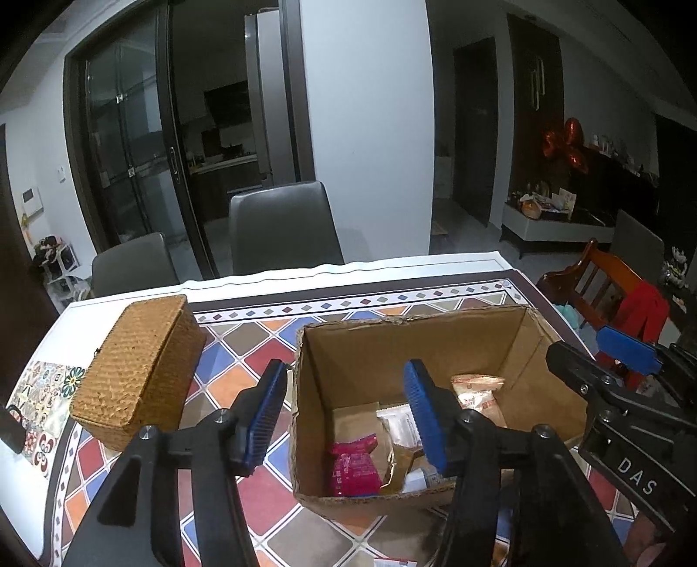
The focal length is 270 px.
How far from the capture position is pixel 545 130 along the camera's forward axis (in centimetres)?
154.9

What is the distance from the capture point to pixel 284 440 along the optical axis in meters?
0.289

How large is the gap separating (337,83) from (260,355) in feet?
3.808

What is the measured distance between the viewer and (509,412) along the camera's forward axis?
0.857 feet

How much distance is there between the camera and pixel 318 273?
23.25 inches

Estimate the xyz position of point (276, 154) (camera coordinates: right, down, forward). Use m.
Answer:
(-0.370, -0.762, 1.260)

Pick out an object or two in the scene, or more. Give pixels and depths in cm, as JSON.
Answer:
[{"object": "patterned tablecloth", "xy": [243, 361], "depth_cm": 39.6}, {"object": "cardboard box", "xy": [435, 348], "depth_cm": 25.5}, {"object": "pink packet", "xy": [353, 465], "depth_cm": 22.7}, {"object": "woven basket", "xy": [140, 370], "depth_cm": 26.4}]

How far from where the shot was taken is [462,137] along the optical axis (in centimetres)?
265.9

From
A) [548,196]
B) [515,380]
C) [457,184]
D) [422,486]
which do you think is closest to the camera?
[422,486]

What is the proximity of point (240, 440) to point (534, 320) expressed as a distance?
0.268 meters

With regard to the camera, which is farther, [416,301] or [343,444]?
[416,301]

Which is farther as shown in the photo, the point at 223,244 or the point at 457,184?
the point at 457,184

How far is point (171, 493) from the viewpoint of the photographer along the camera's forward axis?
52mm

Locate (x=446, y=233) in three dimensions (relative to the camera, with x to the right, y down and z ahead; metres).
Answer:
(0.752, -0.469, 1.862)

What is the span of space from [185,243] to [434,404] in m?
1.753

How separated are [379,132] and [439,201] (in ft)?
8.116

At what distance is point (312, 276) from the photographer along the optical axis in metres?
0.582

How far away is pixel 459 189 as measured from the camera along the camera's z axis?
302.3 cm
